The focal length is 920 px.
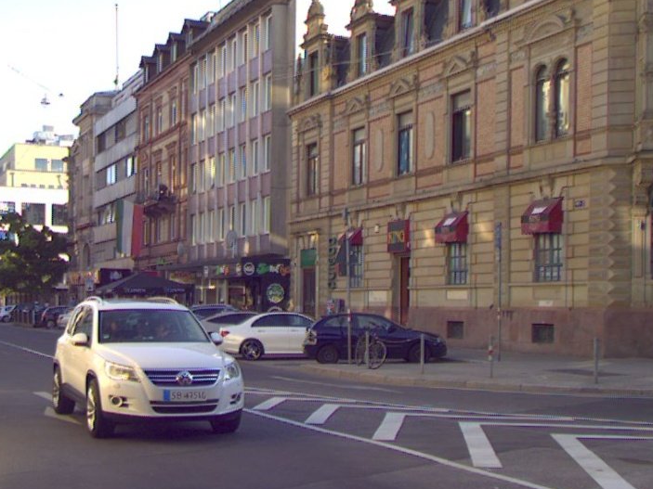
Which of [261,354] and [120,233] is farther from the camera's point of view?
[120,233]

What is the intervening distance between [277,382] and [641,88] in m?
14.1

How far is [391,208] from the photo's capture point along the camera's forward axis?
36.0 meters

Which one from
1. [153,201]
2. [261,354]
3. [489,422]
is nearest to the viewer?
[489,422]

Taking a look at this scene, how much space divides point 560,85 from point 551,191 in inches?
117

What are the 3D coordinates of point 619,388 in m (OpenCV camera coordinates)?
(5.48, 2.69, 18.99)

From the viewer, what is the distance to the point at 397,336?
84.4 ft

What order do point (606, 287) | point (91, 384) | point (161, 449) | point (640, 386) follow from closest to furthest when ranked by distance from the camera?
1. point (161, 449)
2. point (91, 384)
3. point (640, 386)
4. point (606, 287)

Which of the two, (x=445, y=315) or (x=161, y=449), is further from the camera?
(x=445, y=315)

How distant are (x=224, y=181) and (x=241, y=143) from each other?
2268 millimetres

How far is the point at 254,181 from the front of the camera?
4557 cm

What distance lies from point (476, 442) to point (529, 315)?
20.3 m

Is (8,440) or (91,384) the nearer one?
(8,440)

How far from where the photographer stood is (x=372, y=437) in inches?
408

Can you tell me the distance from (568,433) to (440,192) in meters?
22.4

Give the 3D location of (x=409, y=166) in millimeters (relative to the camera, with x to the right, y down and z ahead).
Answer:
(2898, -2741, 35536)

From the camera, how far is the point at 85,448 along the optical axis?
30.6ft

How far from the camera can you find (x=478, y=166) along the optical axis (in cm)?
3169

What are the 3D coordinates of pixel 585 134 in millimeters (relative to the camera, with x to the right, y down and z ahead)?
(6930, -2885, 27593)

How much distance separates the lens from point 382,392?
1646 centimetres

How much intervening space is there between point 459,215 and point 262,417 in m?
20.3

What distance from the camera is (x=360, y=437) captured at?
10.4m

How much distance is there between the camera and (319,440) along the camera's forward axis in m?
10.1
